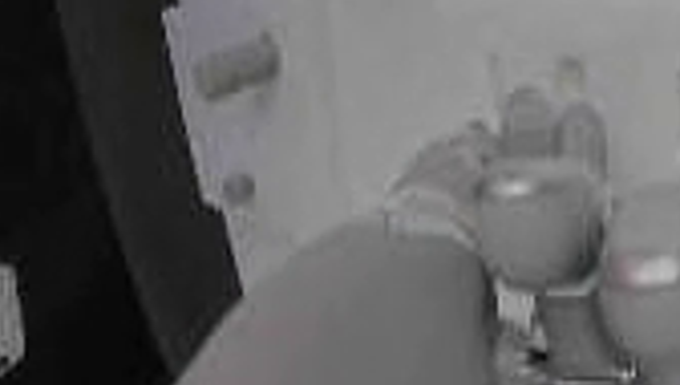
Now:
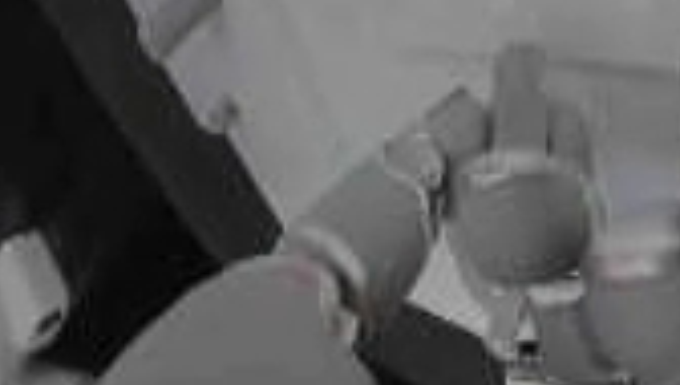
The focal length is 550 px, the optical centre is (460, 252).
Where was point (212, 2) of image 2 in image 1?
[265, 70]
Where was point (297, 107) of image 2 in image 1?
[321, 201]
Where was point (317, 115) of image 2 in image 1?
[339, 214]
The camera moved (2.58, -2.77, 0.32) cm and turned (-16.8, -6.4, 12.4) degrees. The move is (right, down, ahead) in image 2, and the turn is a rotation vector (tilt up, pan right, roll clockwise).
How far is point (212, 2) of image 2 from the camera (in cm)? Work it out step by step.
In image 1: (265, 70)
Lens distortion: too large to triangulate
Estimated depth ≈ 20.8 cm
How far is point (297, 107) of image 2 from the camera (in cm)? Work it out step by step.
In image 1: (321, 201)
Lens distortion: too large to triangulate
Estimated depth ≈ 23.9 cm
